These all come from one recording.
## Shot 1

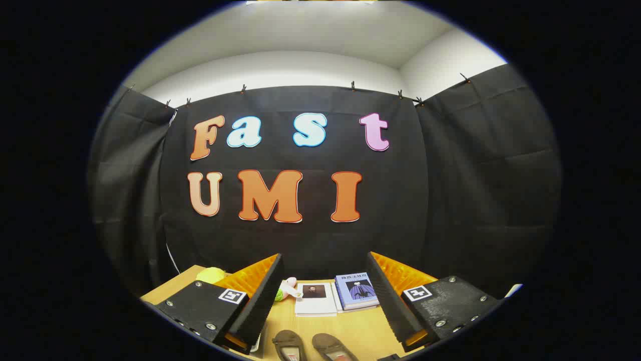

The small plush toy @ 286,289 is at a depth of 51.6 cm.
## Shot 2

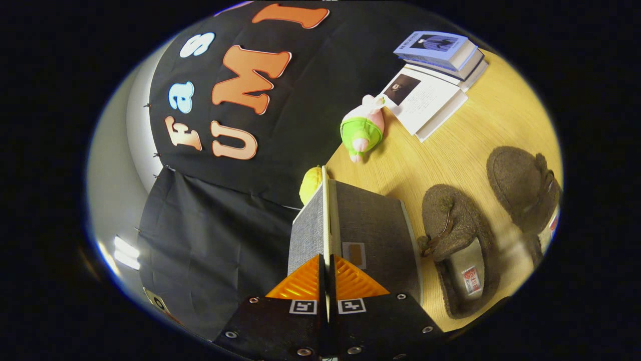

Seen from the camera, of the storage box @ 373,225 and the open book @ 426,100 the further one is the open book.
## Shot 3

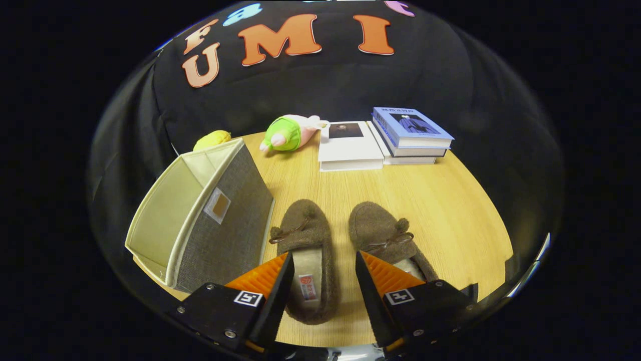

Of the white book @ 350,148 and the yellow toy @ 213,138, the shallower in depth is the white book.
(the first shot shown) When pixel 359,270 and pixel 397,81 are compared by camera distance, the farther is pixel 397,81.
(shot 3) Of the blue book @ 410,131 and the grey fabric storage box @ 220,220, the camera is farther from the blue book.
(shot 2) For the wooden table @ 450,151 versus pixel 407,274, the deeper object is the wooden table @ 450,151.
